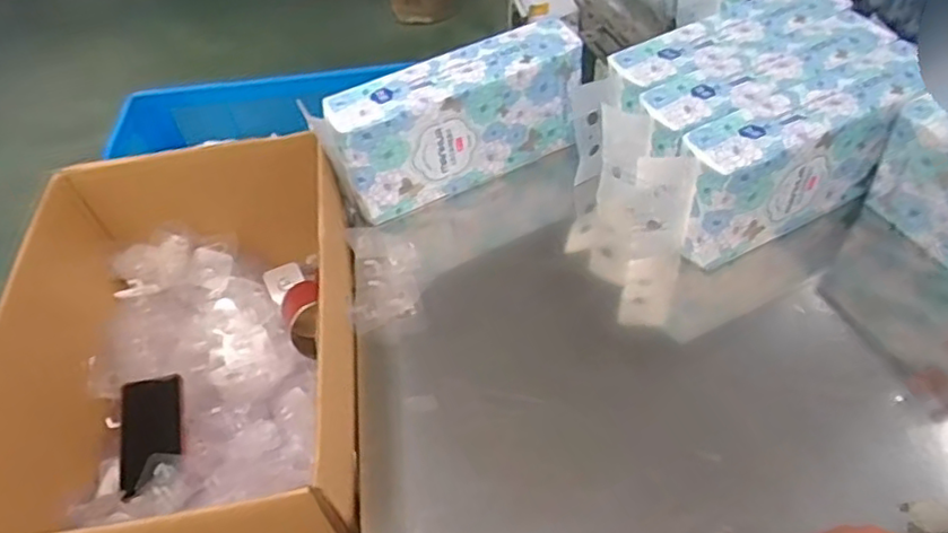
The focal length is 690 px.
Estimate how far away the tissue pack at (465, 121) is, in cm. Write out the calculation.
Endpoints: (333, 168), (581, 73)
Physical size ≈ 37.2 cm
Size in the image = √((581 − 333)² + (168 − 73)²) = 266 px
Depth = focal length × physical size ÷ size in the image = 690 × 37.2 ÷ 266 = 96.5 cm
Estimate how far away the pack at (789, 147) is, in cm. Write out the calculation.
Endpoints: (691, 201), (922, 88)
Physical size ≈ 32.9 cm
Size in the image = √((922 − 691)² + (201 − 88)²) = 257 px
Depth = focal length × physical size ÷ size in the image = 690 × 32.9 ÷ 257 = 88.3 cm
